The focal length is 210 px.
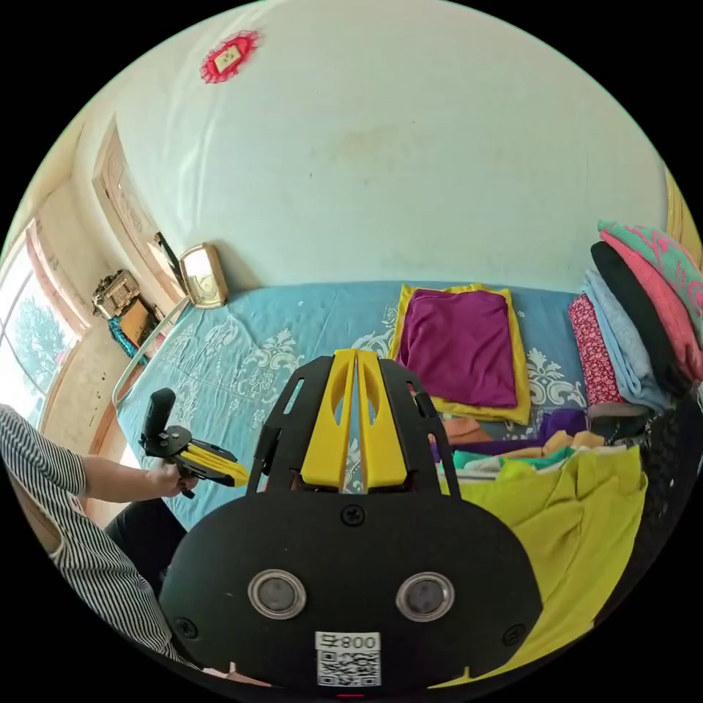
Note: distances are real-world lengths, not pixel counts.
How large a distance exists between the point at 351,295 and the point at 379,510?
618mm

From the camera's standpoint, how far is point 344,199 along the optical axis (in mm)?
471

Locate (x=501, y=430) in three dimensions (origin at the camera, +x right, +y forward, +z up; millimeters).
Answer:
(259, 294, -128)

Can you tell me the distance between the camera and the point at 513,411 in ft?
0.944

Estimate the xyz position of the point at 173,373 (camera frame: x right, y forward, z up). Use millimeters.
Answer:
(-734, 638, -65)

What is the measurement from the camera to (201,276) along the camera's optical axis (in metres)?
0.794

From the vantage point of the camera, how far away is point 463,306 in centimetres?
43.5

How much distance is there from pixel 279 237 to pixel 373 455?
2.513ft

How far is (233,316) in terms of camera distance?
743 mm

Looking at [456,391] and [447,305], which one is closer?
[456,391]

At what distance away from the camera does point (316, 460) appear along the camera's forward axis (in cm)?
6.3

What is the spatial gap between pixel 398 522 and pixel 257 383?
0.529m

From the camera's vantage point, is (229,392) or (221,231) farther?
(221,231)

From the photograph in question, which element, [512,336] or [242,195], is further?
[242,195]

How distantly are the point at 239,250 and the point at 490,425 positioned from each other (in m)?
0.992

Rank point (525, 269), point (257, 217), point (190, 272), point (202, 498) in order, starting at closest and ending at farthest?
1. point (202, 498)
2. point (525, 269)
3. point (257, 217)
4. point (190, 272)

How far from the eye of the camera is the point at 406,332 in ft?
1.462

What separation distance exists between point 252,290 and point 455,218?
2.733ft

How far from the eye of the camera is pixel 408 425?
0.244 feet

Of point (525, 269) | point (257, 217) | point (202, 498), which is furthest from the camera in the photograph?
point (257, 217)

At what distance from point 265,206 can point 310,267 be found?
0.269 metres

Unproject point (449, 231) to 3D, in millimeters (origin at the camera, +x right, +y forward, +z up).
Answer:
(256, 453, 337)

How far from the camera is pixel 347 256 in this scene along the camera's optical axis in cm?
61.6
